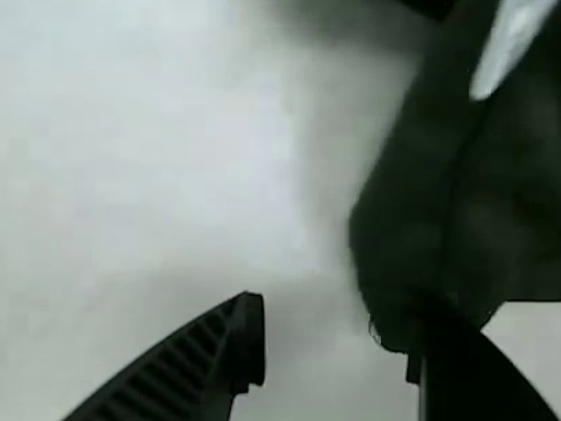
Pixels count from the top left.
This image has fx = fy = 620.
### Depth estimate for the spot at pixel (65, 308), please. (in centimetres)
Estimated at 14 cm.

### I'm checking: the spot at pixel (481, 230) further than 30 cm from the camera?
no

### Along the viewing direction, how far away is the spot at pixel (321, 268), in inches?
5 in from the camera.

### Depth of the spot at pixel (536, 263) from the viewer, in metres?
I'd estimate 0.14 m.

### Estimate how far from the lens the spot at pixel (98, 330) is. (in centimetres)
It's roughly 15 cm from the lens.

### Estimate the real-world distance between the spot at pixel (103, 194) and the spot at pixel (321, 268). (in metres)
About 0.05 m apart.

